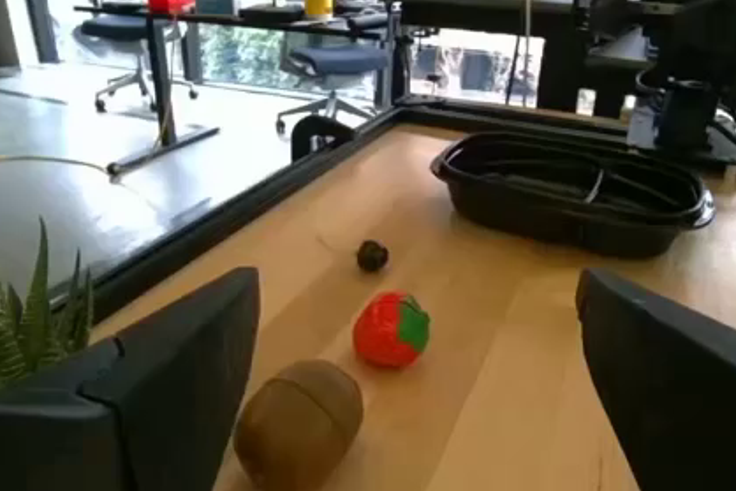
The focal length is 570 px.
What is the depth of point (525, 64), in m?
1.14
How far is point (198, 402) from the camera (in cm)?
7.8
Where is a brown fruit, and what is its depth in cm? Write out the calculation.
Position in the image: (303, 412)
Edges: (259, 391), (338, 462)
Size in pixels = √((338 - 259)² + (462 - 391)²) = 106 px
True size ≈ 4.9 cm
Depth = focal length · true size / size in pixels = 570 · 4.9 / 106 = 26.3 cm
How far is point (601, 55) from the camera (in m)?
0.98
